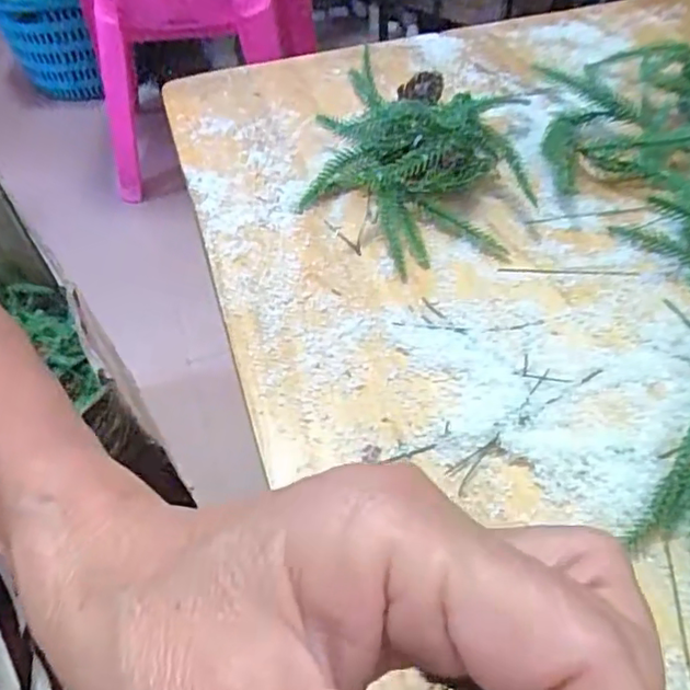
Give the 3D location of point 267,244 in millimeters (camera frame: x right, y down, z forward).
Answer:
(-44, -57, 363)

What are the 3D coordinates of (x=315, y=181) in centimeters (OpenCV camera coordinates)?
(-1.8, -10.1, 39.3)

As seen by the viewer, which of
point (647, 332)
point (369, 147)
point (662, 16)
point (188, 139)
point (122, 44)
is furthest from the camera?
point (122, 44)

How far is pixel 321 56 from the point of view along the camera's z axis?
0.505 meters

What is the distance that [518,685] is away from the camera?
0.099 m

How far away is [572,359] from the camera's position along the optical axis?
0.980 feet

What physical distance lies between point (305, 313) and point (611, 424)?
0.154m

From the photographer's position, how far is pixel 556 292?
329 mm

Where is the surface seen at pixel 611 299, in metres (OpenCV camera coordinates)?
(0.136, -0.023, 0.326)

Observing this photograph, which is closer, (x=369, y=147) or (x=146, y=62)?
(x=369, y=147)

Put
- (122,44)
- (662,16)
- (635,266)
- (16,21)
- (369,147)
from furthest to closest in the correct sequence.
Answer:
(16,21), (122,44), (662,16), (369,147), (635,266)

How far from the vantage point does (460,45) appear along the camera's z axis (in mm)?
508

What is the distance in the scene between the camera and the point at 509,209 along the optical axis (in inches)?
14.80

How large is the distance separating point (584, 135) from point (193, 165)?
25.8 centimetres

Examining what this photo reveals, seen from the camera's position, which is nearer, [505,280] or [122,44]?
[505,280]

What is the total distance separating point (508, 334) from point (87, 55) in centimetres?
186.2

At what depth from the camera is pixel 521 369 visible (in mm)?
295

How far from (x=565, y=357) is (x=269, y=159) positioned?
23.0 centimetres

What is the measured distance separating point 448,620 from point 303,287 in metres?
0.252

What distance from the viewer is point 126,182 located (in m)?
1.639

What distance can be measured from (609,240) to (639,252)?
0.68 inches

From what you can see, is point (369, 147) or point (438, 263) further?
point (369, 147)

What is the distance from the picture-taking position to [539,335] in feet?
1.021
